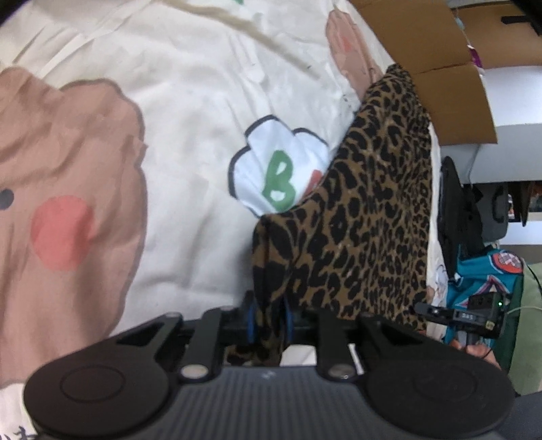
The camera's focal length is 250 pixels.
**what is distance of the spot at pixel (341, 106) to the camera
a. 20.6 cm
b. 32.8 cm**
a

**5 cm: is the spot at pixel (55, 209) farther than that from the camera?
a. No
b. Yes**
b

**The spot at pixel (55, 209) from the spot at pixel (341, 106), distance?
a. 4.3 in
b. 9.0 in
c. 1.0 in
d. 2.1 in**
b

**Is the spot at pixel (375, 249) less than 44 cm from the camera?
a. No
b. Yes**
b

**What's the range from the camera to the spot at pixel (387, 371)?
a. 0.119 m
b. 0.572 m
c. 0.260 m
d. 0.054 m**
d

